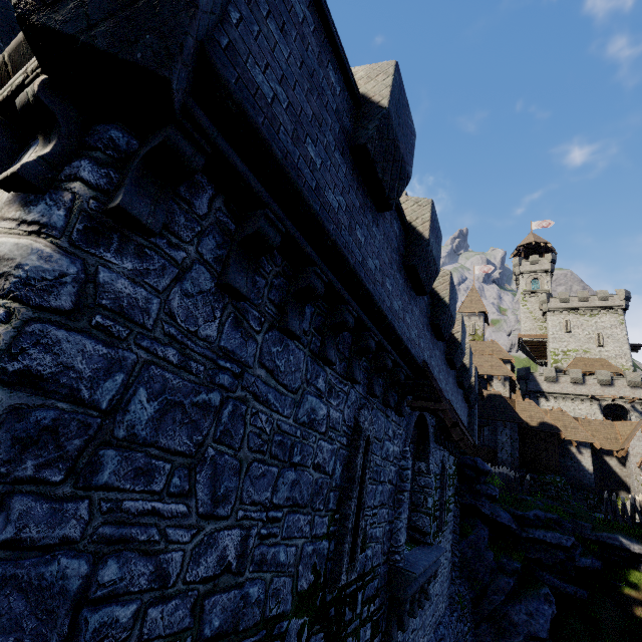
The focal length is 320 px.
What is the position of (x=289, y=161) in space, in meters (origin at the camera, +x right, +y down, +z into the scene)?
(-0.33, -1.65, 3.31)

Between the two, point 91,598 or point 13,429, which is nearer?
point 13,429

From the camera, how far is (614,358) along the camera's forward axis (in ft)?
159

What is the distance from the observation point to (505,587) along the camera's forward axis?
1633cm

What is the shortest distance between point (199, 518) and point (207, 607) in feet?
2.68

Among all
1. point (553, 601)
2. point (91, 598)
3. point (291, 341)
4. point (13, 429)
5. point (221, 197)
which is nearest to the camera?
point (13, 429)

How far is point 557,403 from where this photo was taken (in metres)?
45.2

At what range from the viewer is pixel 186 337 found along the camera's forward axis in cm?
266

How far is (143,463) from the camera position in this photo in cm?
234

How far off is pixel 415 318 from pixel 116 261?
679 cm

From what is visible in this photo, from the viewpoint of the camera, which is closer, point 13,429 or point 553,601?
point 13,429

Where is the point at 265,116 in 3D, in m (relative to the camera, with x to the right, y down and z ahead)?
(-0.52, -1.90, 2.99)

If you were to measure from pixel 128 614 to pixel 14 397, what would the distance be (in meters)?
1.71

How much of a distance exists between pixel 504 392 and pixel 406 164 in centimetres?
3721

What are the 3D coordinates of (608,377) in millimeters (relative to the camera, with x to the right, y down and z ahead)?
(38610, 7614, 43125)

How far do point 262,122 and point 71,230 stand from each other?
1847mm

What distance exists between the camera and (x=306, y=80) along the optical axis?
3631mm

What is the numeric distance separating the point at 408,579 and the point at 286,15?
9450mm

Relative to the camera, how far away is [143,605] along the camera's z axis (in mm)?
2320

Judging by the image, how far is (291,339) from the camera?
3936 millimetres

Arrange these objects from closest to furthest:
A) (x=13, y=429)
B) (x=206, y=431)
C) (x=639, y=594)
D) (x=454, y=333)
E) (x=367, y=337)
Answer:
(x=13, y=429), (x=206, y=431), (x=367, y=337), (x=454, y=333), (x=639, y=594)

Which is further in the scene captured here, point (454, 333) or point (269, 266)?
point (454, 333)

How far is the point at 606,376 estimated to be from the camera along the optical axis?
142 feet
